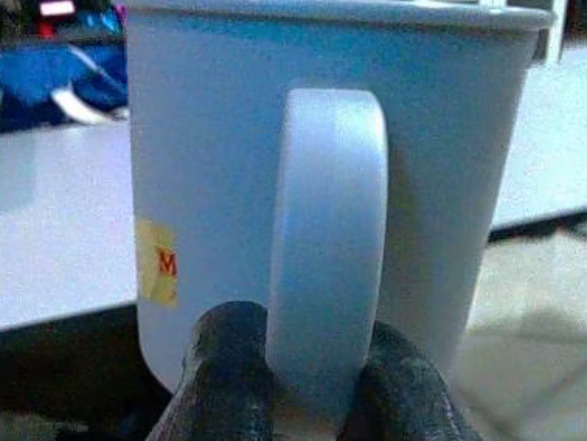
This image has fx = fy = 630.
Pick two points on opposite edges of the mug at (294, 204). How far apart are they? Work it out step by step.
True span ≈ 7.3 cm
Opposite edges: (133, 197), (491, 214)
Span in pixels = √((491 − 133)² + (214 − 197)²) = 358 px
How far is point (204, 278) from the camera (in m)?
0.118
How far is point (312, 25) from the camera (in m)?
0.094
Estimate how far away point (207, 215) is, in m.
0.113
